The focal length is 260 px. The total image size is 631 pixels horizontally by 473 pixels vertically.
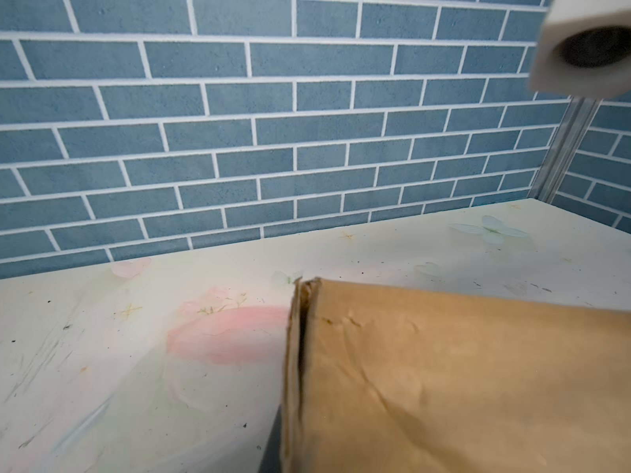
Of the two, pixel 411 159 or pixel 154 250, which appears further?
pixel 411 159

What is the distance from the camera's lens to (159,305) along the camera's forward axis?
0.307m

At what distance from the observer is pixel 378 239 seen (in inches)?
17.84

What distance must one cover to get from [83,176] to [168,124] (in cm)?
13.8

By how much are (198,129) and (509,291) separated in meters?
0.463

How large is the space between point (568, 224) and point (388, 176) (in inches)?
13.13

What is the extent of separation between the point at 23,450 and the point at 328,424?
25.3 centimetres

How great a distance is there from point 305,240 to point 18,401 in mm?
363

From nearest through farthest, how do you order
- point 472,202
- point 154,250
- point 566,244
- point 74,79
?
point 74,79 → point 154,250 → point 566,244 → point 472,202

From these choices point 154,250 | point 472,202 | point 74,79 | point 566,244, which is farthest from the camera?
point 472,202

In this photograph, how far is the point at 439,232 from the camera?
0.476 m

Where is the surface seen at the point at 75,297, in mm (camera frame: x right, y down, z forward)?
(-308, 72, 313)

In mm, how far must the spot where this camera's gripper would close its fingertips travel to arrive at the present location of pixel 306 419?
8

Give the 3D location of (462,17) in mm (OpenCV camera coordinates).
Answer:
(219, -305, 445)

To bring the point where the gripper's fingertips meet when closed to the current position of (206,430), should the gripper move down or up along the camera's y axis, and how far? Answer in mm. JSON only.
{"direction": "down", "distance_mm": 83}

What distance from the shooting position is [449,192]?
1.945ft

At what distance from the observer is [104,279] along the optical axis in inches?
13.47

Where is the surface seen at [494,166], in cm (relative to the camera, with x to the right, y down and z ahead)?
(37.6, -13.4, 60.4)

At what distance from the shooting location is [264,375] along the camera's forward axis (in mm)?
233

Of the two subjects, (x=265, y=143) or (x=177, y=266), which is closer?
(x=177, y=266)

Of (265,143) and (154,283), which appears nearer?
(154,283)

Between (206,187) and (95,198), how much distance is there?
15.5cm

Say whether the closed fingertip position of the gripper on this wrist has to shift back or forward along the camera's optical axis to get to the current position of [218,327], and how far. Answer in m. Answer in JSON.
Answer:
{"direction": "forward", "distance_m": 0.190}

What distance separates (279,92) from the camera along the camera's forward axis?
396 millimetres

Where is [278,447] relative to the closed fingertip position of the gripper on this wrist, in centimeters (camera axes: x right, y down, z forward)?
(-0.2, -0.6, -2.3)

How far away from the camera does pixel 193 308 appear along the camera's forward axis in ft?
0.996

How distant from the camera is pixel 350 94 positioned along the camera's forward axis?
433mm
